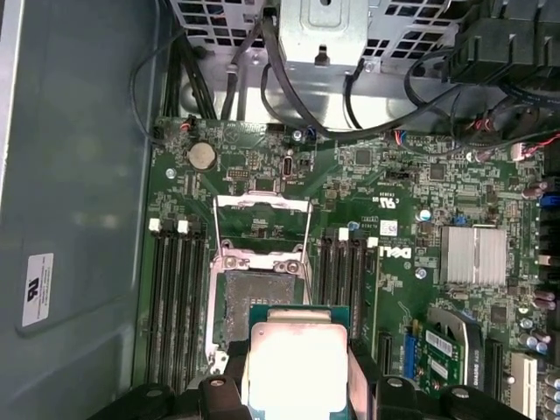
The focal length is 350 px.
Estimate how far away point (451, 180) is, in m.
0.266
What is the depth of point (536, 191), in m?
0.256
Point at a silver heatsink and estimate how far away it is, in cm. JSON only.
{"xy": [473, 251], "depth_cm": 25.1}
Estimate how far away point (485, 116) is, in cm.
25.5
